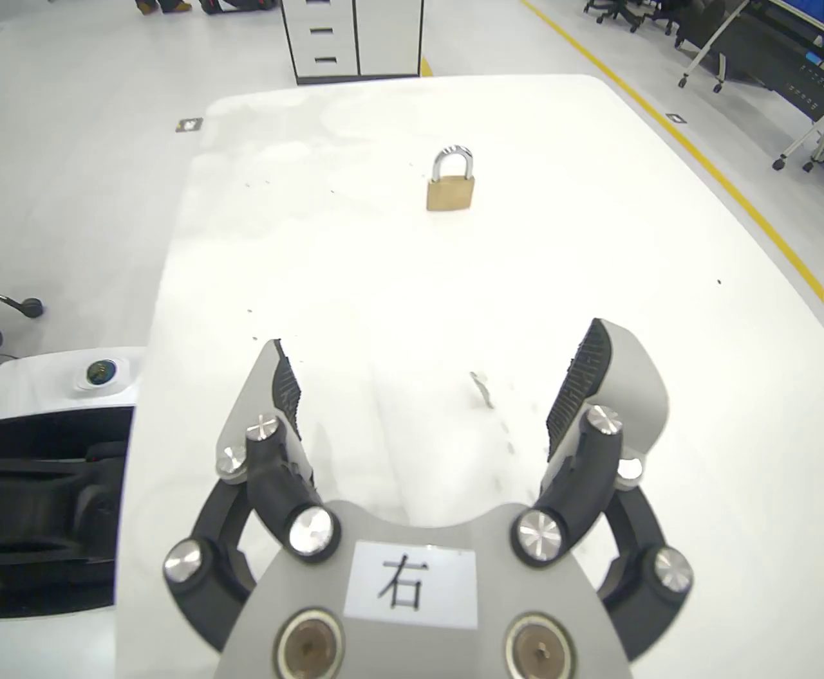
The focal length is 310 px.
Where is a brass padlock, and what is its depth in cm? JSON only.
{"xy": [447, 191], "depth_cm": 29.6}
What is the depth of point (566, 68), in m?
2.196
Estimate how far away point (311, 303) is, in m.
0.257
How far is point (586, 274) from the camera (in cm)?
27.4
